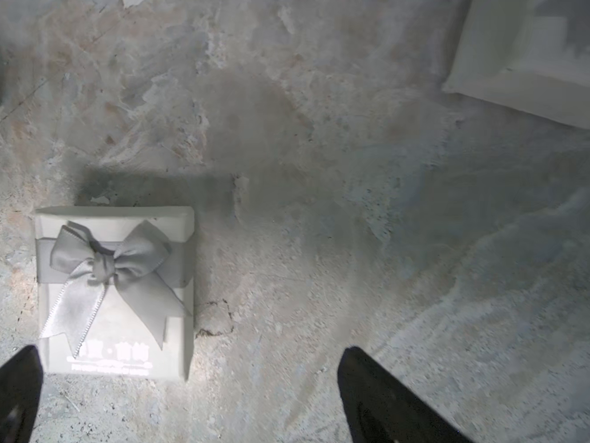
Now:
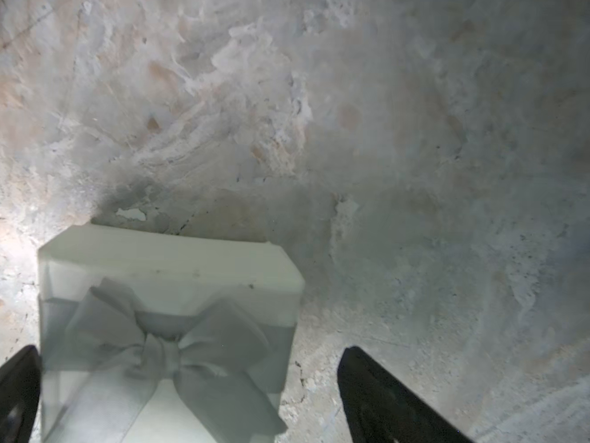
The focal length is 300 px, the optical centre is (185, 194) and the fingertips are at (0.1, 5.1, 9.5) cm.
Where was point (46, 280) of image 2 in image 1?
[39, 226]
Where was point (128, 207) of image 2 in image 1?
[97, 195]
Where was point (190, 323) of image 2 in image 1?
[121, 244]
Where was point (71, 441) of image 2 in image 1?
[56, 332]
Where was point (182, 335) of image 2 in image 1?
[116, 250]
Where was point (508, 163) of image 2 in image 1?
[345, 140]
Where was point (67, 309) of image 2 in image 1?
[50, 242]
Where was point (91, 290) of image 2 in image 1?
[62, 227]
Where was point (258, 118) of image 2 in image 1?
[175, 129]
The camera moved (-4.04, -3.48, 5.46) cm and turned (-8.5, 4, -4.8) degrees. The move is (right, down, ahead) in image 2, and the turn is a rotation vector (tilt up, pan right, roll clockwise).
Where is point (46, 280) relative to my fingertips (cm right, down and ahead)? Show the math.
Match in image 1: (39, 226)
Lens distortion: small
Without the rotation = (39, 226) rotated by (8.5, -4, 4.8) degrees = (12, 168)
Disparity in y = 168 - 280 = -112 px
Pixels from centre = 168 - 194 = -26 px
Depth = (focal length · move down - pixels from centre · move ahead) / disparity = (300 · (-3.48) - (-26) · 5.46) / (-112) = (-1044 - (-141.96)) / (-112) = -902.04 / (-112) = 8.1 cm
Right of the camera ≈ -3.7 cm
Down from the camera ≈ 2.1 cm
From the fingertips = (right, down, depth) - fingertips = (-3.7, 2.1, 8.1) - (0.1, 5.1, 9.5) = (-3.8, -3.0, -1.4) cm
Would the fingertips close on that exact spot? no
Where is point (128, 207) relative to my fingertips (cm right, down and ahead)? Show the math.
Match in image 1: (97, 195)
Lens distortion: small
Without the rotation = (97, 195) rotated by (8.5, -4, 4.8) degrees = (75, 141)
Disparity in y = 141 - 207 = -66 px
Pixels from centre = 141 - 194 = -53 px
Depth = (focal length · move down - pixels from centre · move ahead) / disparity = (300 · (-3.48) - (-53) · 5.46) / (-66) = (-1044 - (-289.38)) / (-66) = -754.62 / (-66) = 11.4 cm
Right of the camera = (x - centre x) · depth / focal length = (128 - 185) · 11.4 / 300 = -2.2 cm
Down from the camera = (y - centre y) · depth / focal length = (207 - 194) · 11.4 / 300 = 0.5 cm
From the fingertips = (right, down, depth) - fingertips = (-2.2, 0.5, 11.4) - (0.1, 5.1, 9.5) = (-2.3, -4.6, 1.9) cm
Would the fingertips close on that exact spot? no
